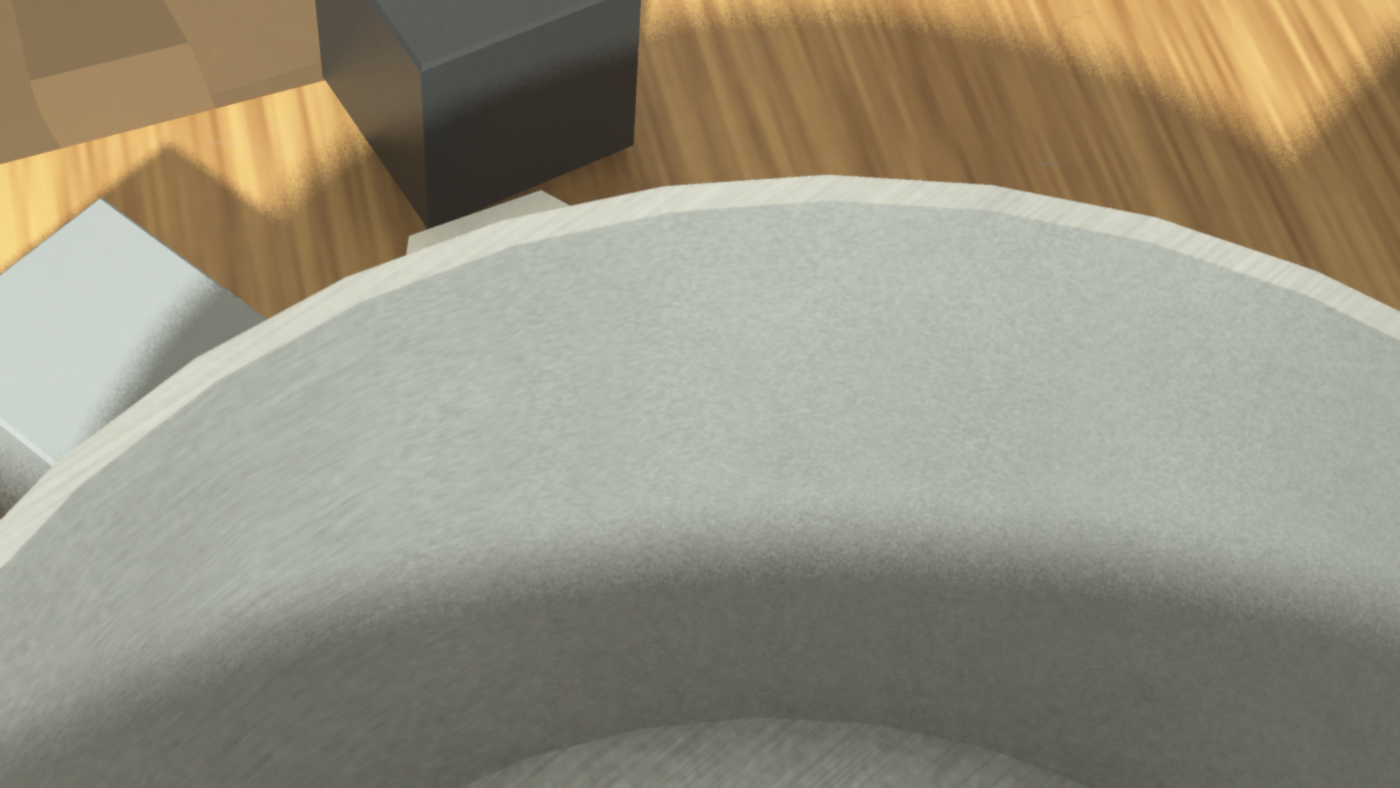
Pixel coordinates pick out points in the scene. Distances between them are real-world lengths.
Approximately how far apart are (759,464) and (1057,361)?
0.111ft

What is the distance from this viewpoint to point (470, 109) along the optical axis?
323 mm

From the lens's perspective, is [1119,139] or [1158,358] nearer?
[1158,358]

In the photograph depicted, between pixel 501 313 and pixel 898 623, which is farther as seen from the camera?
pixel 898 623

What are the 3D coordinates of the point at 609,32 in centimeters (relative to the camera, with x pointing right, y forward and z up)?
(-1.2, 32.6, 4.8)

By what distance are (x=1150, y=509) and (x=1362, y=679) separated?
0.027 meters

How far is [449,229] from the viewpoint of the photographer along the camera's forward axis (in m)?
0.317

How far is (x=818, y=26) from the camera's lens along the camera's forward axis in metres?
0.365

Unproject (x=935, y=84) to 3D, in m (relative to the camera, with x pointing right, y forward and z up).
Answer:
(0.034, 0.360, 0.045)

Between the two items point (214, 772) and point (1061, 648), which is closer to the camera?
point (214, 772)

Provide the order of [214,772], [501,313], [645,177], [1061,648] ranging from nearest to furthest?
[501,313]
[214,772]
[1061,648]
[645,177]

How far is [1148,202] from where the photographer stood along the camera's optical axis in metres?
0.349

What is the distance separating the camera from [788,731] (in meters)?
0.292

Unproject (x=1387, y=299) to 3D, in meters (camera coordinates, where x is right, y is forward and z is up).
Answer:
(0.094, 0.341, 0.013)

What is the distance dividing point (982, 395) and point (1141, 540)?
25 mm

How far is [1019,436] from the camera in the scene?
24.5 cm

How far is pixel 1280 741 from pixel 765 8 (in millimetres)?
149

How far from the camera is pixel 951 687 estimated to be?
0.283m

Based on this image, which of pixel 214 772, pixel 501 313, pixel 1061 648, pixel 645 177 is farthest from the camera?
pixel 645 177

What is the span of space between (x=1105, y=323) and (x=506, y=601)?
0.071m

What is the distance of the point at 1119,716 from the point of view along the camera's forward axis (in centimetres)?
27.7

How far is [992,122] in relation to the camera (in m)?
0.356
